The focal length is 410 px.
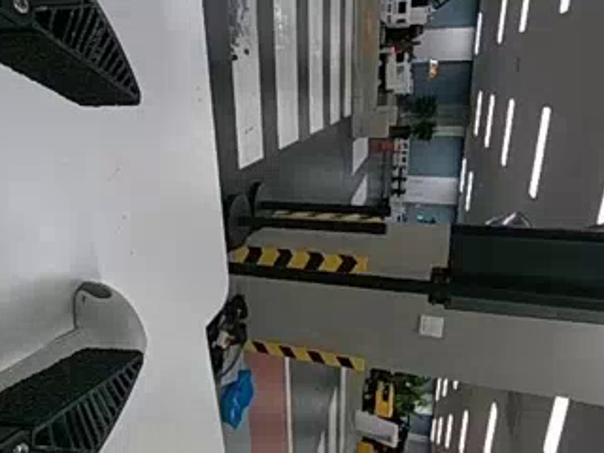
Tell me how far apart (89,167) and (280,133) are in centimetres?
284.5

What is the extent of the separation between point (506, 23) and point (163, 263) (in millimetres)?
9997

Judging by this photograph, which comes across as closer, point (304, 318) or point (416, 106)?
point (304, 318)

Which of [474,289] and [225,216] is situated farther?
[225,216]

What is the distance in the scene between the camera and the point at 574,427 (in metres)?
4.00

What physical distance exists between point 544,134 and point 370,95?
265.5 centimetres

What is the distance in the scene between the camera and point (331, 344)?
2.51 meters

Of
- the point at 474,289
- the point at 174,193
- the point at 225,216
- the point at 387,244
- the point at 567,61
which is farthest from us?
the point at 567,61

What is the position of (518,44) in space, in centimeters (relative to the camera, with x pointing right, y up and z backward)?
(390.4, 329.9, -741.3)

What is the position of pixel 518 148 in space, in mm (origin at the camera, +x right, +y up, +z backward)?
(3651, 1326, -6957)

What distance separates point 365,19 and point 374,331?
5.60 m

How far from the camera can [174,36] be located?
477 mm

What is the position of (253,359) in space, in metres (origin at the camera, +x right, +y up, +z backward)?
(-0.348, -0.959, -2.948)

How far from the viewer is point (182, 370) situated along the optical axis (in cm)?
56.8

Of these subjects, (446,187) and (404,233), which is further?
(446,187)

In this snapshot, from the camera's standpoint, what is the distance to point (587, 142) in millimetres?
4160

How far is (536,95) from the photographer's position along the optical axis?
238.17 inches

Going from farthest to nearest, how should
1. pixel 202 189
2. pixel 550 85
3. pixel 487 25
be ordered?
1. pixel 487 25
2. pixel 550 85
3. pixel 202 189

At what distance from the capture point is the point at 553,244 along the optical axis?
1.39 m

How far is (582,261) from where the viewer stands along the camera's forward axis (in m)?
1.36

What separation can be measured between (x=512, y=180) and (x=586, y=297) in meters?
6.55

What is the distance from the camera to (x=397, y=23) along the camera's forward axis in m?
8.31

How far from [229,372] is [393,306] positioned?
3.387ft
